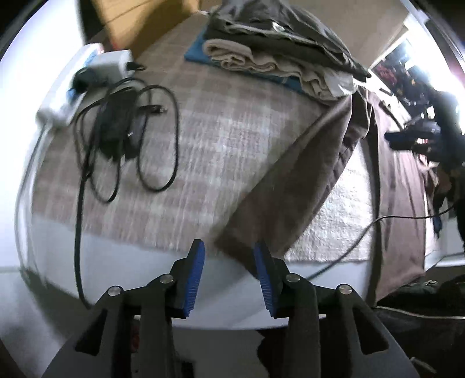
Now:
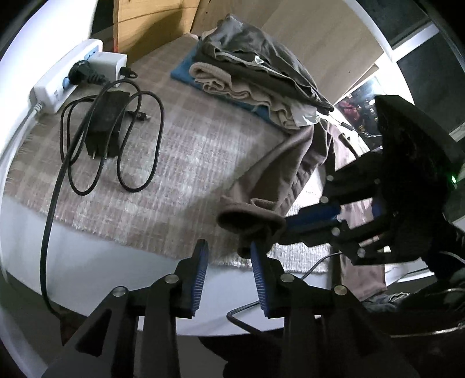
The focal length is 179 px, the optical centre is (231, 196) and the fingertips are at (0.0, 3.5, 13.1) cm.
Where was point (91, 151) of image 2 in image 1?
[109, 156]
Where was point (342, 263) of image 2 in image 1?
[384, 249]
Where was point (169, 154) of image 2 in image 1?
[192, 145]
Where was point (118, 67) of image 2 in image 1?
[122, 64]
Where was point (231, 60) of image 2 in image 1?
[247, 32]
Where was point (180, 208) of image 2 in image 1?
[209, 203]
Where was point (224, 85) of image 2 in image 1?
[245, 59]
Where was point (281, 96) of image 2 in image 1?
[312, 65]
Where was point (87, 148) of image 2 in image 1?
[105, 155]
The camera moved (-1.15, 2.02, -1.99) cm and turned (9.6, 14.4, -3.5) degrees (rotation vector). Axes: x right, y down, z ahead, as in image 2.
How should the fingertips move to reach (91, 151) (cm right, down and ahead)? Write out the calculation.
Match in image 1: (109, 156)
Lens distortion: too large to triangulate
Estimated depth ≈ 13.4 cm
Right of the camera ≈ -13.9 cm
Down from the camera ≈ -4.5 cm
Offset = (right, down, depth) − fingertips = (-13.9, -4.5, 13.4) − (0.0, 3.5, 13.1) = (-13.9, -8.0, 0.3) cm
Would closing now pinch that exact spot? no
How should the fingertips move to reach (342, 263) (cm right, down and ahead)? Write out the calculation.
Match in image 1: (384, 249)
Lens distortion: too large to triangulate
Estimated depth ≈ 26.5 cm
Right of the camera ≈ 20.5 cm
Down from the camera ≈ 12.3 cm
Offset = (right, down, depth) − fingertips = (20.5, 12.3, 26.5) − (0.0, 3.5, 13.1) = (20.5, 8.8, 13.4) cm
Would closing now pinch that exact spot? no
